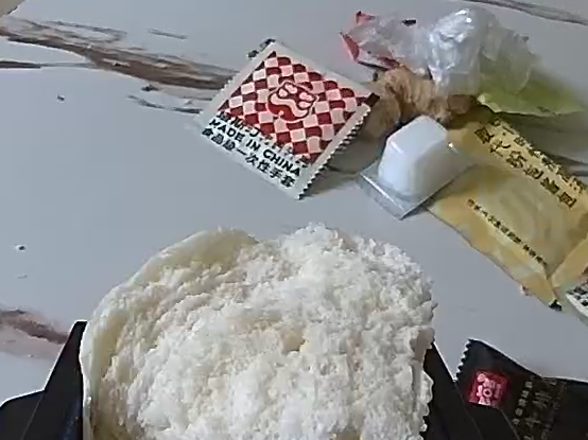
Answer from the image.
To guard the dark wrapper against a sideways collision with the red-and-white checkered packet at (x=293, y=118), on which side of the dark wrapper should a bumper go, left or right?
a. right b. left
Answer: b.
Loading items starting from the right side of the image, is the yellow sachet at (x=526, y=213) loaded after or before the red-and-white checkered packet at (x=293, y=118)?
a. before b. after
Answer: a.
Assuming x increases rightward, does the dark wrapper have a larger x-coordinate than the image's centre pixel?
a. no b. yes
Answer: b.
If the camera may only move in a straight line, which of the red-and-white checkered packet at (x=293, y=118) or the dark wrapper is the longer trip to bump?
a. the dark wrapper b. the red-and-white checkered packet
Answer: b.
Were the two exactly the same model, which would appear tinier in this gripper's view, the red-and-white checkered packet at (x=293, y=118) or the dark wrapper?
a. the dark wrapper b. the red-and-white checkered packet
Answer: b.
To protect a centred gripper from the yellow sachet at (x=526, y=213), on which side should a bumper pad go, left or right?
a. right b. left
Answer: a.
